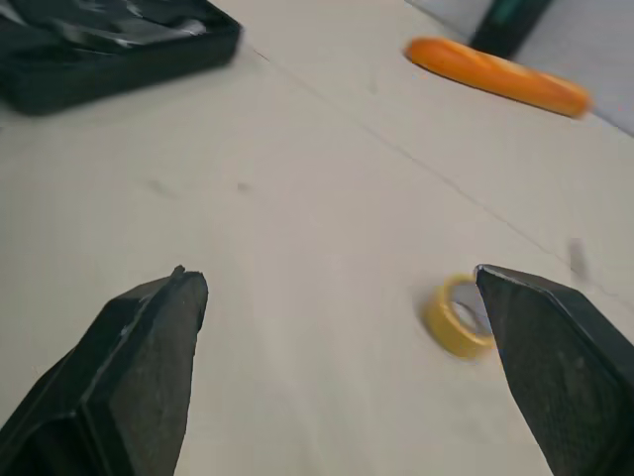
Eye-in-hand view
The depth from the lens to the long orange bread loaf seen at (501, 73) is 48.1 centimeters.
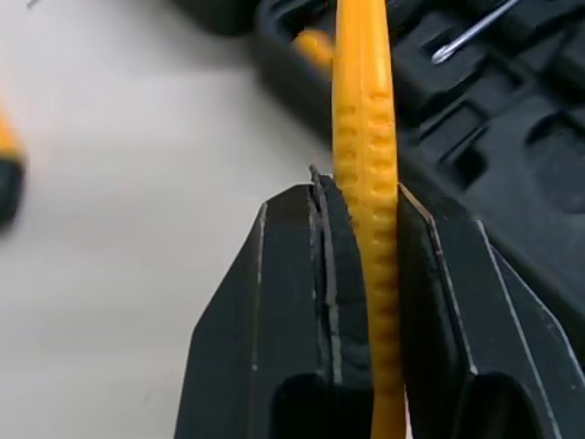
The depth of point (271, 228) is 7.3 centimeters.
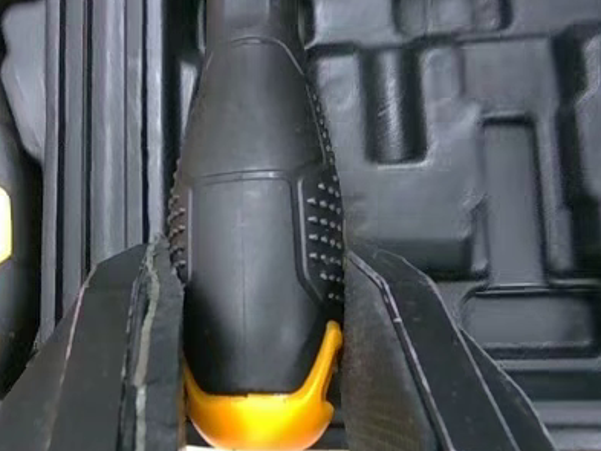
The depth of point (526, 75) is 13.4 centimeters.
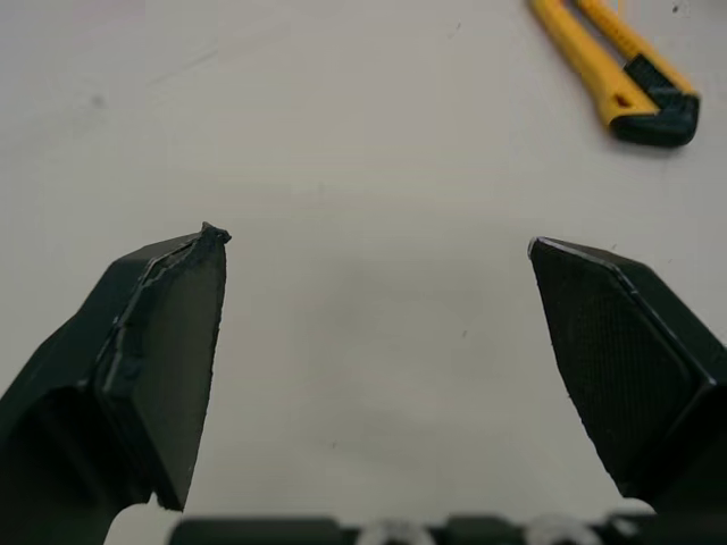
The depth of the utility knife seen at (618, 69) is 23.2 centimeters.
